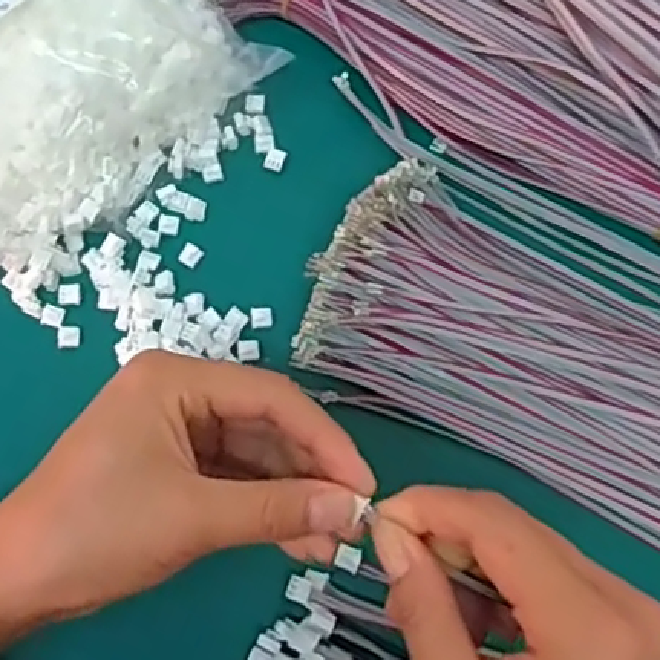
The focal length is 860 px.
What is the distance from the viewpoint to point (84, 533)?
27.0 cm

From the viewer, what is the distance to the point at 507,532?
0.27 m

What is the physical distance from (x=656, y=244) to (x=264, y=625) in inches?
9.30

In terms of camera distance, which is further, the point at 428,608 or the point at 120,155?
the point at 120,155

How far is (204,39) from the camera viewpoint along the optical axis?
401mm

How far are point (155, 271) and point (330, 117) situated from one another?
0.385 ft

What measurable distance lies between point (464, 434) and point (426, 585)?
4.74 inches

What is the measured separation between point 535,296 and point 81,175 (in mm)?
208

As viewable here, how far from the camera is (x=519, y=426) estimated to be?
392 mm

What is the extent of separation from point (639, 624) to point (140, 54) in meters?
0.30

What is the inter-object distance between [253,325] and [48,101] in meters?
0.14

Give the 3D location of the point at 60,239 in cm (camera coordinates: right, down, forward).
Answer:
(-12.7, -4.3, 39.2)

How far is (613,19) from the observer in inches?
14.62

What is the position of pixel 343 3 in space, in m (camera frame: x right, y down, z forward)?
(0.007, -0.159, 0.406)

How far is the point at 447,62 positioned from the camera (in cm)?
40.7

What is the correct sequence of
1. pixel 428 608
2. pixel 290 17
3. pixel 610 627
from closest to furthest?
pixel 610 627 < pixel 428 608 < pixel 290 17

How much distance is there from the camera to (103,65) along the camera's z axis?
14.66 inches

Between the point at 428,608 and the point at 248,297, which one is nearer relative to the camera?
the point at 428,608

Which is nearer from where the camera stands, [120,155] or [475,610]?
[475,610]

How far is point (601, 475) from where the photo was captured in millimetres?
390

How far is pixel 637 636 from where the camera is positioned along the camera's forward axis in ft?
0.84

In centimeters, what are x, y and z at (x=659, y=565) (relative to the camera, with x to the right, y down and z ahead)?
(13.1, 9.2, 38.9)

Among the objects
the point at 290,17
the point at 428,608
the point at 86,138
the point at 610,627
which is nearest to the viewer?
the point at 610,627
